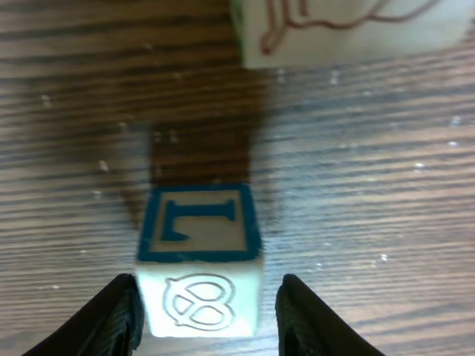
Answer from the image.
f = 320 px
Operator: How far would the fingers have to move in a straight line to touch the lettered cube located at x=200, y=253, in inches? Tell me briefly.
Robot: The separation between the fingertips and the lettered cube located at x=200, y=253 measures 1.0 inches.
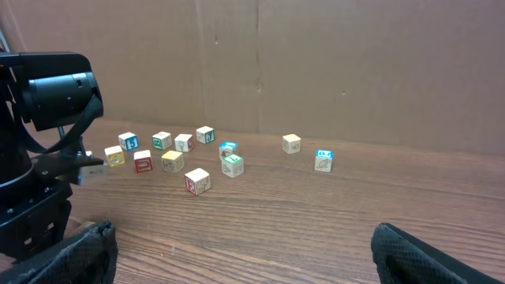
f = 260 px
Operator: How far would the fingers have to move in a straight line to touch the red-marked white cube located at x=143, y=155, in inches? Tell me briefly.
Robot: The separation between the fingertips and the red-marked white cube located at x=143, y=155 measures 17.6 inches.
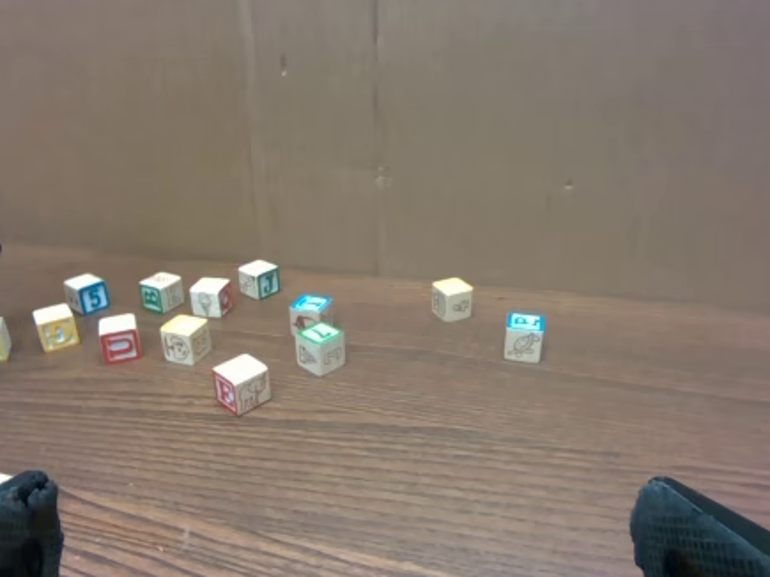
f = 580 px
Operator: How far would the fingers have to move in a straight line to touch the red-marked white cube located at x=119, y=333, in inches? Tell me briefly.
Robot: The separation between the fingertips and the red-marked white cube located at x=119, y=333 measures 17.3 inches.
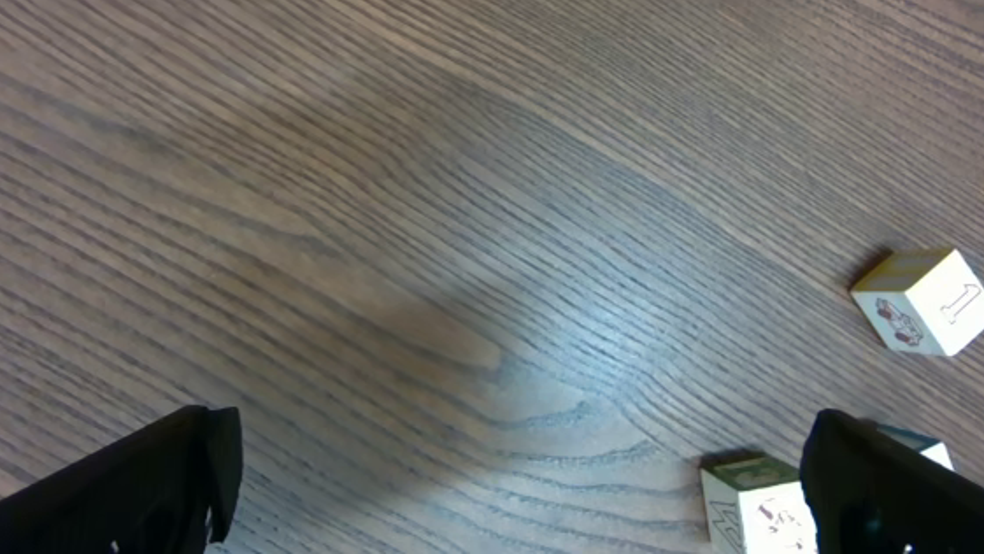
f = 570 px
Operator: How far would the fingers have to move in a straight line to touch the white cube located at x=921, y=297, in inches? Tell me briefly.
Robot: The separation between the fingertips and the white cube located at x=921, y=297 measures 7.8 inches.
